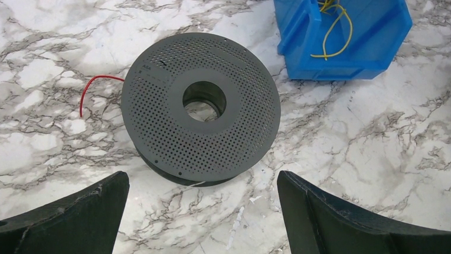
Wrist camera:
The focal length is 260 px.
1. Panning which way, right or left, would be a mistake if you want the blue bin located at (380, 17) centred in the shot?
Left
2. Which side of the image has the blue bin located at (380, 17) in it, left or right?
Right
